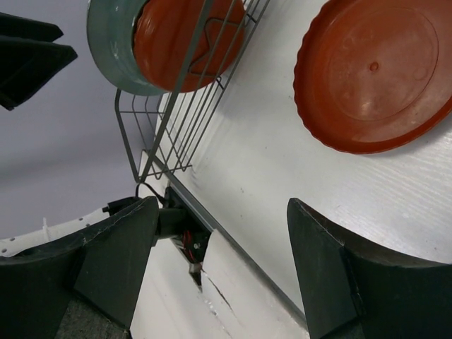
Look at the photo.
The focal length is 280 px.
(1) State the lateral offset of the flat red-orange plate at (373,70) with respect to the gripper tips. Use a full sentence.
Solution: The left/right gap between the gripper fingers and the flat red-orange plate at (373,70) measures 142 mm right.
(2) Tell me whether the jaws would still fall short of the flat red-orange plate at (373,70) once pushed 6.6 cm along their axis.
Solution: yes
